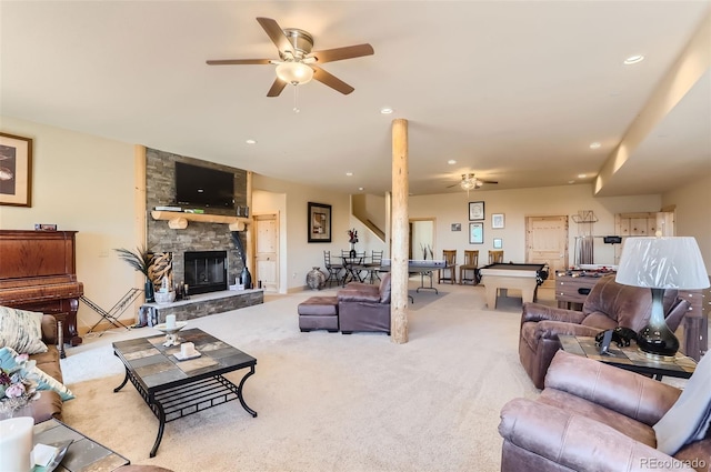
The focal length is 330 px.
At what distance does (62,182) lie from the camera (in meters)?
4.61

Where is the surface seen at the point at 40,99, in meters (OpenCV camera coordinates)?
(-3.42, -1.49, 3.62)

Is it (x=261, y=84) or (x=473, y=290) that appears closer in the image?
(x=261, y=84)

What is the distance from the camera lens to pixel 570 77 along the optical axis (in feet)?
10.3

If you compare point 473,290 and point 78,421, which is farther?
point 473,290

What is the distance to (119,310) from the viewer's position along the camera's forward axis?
5.21 m

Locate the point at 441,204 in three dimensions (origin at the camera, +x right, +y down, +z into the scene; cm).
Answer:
(279, -101, 1078)

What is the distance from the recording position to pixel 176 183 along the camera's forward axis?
19.4ft

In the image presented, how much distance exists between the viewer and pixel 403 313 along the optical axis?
427 cm

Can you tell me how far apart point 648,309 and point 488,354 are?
158 centimetres

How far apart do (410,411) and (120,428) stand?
6.92 ft

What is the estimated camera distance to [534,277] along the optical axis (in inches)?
232

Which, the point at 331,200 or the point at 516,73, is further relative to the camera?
the point at 331,200

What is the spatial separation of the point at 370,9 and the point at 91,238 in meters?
5.07

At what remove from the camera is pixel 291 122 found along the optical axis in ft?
14.5

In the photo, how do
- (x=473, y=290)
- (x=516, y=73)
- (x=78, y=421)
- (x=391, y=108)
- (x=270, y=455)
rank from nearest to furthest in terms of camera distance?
1. (x=270, y=455)
2. (x=78, y=421)
3. (x=516, y=73)
4. (x=391, y=108)
5. (x=473, y=290)

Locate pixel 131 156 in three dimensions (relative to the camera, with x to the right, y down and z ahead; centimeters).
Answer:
(-361, -129, 536)

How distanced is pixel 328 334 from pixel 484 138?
369cm

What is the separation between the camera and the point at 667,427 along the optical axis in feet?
4.32

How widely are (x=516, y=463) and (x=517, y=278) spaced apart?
17.0ft

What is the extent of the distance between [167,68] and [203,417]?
9.68ft

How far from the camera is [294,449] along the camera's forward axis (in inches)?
83.3

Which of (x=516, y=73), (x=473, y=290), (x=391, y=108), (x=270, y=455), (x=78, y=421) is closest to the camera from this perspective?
(x=270, y=455)
